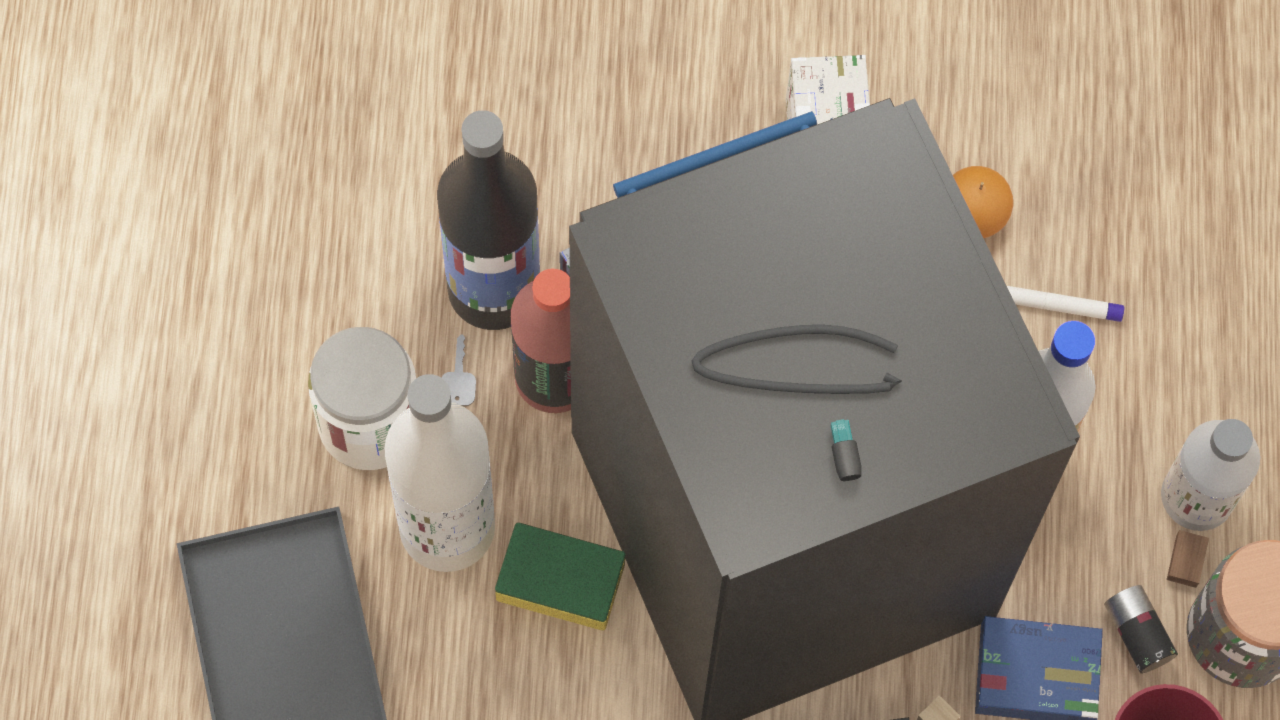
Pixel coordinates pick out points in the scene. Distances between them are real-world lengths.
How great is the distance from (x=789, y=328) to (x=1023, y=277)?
52.2 centimetres

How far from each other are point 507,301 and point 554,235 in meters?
0.106

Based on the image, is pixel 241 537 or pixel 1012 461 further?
pixel 241 537

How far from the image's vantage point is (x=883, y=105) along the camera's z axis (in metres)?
2.070

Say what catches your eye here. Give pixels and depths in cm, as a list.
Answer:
- box (1038,670): 231.9 cm
- key (461,379): 242.3 cm

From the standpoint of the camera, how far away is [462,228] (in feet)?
7.431

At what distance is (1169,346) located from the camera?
8.027 feet

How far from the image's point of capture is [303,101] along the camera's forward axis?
251.1 centimetres

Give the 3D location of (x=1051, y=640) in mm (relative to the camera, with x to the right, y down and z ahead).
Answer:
(318, 217, 2328)

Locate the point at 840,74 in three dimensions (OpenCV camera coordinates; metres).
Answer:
(0.163, -0.232, 2.443)

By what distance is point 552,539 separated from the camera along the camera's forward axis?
2346mm

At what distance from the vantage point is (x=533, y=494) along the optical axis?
2.392 m

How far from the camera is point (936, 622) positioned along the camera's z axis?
229.1cm

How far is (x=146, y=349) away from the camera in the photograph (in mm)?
2430

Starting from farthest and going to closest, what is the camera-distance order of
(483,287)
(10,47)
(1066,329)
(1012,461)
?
(10,47), (483,287), (1066,329), (1012,461)

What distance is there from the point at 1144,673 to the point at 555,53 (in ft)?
2.324

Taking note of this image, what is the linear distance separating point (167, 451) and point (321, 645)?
0.674 feet

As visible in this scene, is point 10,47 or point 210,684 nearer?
point 210,684
